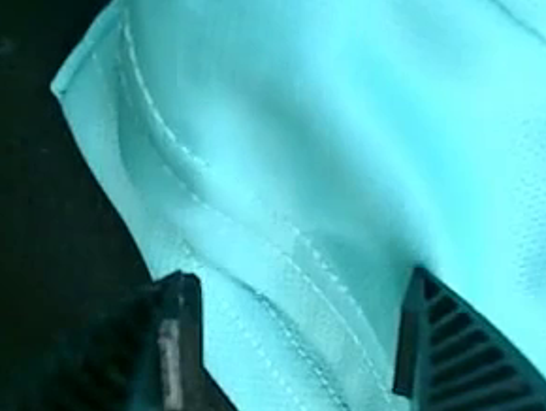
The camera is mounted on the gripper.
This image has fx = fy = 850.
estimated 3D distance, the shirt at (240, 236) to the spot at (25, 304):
1.9 inches.
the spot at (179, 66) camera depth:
5.3 inches.
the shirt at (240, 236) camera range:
5.8 inches.
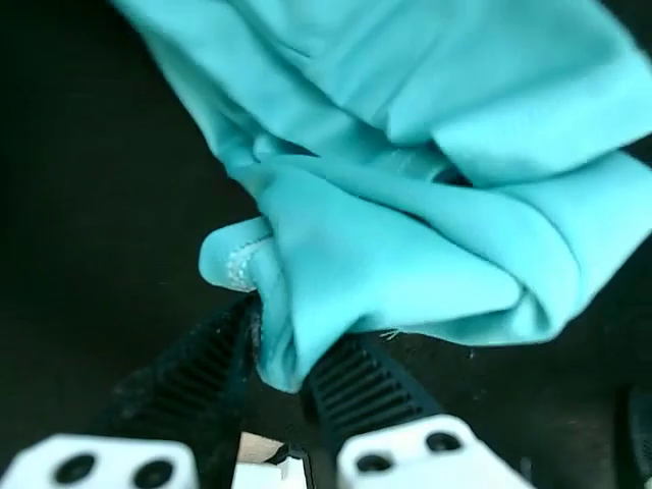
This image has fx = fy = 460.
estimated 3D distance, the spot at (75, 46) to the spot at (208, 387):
7.4 inches.
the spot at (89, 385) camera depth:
10.1 inches.
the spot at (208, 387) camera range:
3.7 inches.
